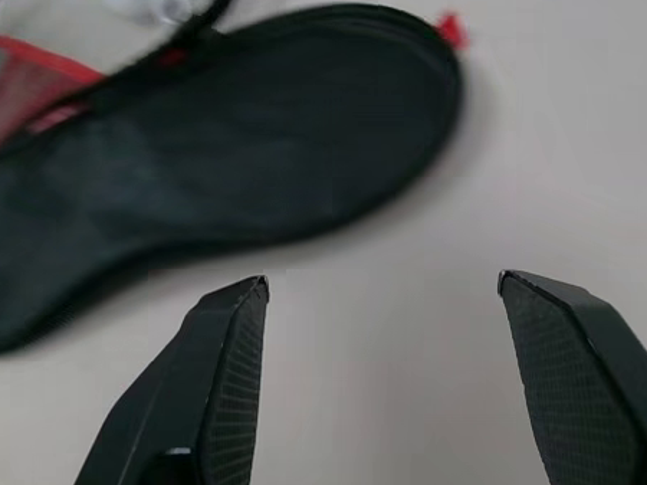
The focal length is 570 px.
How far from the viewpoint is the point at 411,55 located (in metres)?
0.28

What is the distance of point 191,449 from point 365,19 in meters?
0.27

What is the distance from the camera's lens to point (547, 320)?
8.1cm

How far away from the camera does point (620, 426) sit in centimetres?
6.2

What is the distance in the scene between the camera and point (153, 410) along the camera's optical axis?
0.211ft

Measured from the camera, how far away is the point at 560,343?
76mm

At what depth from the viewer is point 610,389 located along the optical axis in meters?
0.06

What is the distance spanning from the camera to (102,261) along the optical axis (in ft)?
0.76

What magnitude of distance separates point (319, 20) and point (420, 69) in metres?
0.07

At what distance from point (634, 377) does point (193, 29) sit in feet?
0.97

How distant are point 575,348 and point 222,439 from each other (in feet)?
0.15

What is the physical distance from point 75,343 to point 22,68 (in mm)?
194

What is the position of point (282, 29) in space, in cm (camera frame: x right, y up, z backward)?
(-2.2, 11.3, -30.1)

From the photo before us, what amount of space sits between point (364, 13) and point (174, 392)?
269mm

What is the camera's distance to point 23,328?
0.22 m

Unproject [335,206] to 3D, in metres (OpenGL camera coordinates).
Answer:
(0.005, 0.014, -0.225)

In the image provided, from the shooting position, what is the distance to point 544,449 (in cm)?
8.1

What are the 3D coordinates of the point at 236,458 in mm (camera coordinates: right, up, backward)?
(-11, -27, -71)
